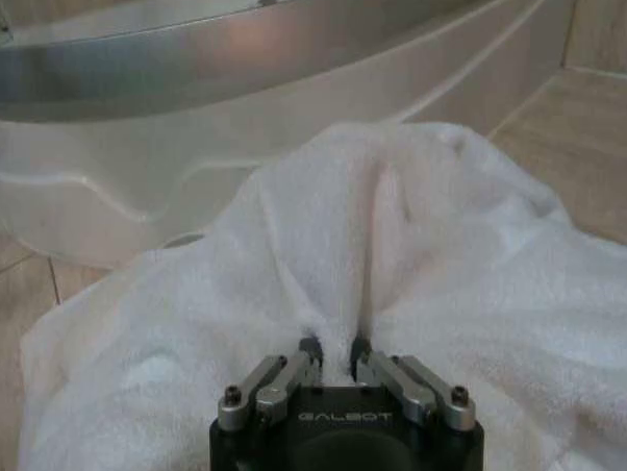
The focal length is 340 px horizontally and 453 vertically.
Point 519,389 appears at a camera distance of 18 cm.
The distance between the lens and the towel @ 397,253 is 23 cm.
Measured from the camera, point 402,314 is 23 cm away.
The distance from the camera to point 447,269 is 24 cm.
The range from the camera to point 497,287 is 22 cm.
Point 492,311 is at a depth of 22 cm.
The distance from the camera to point 278,290 is 24 cm.
